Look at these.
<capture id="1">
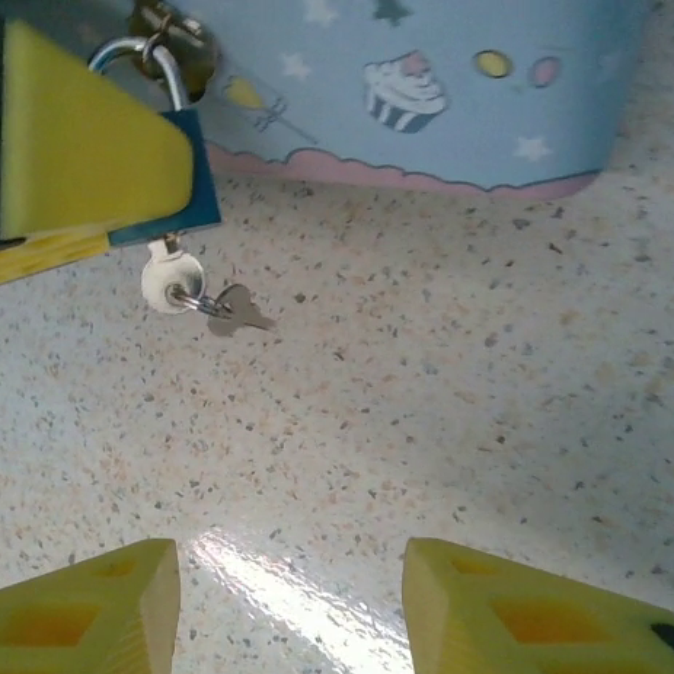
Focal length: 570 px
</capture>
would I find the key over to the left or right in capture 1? Left
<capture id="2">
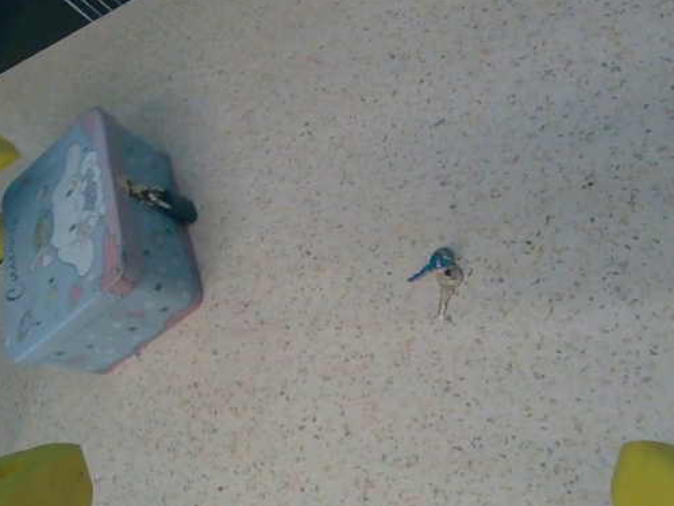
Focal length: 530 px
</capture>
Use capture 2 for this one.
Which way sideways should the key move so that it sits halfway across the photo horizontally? Left
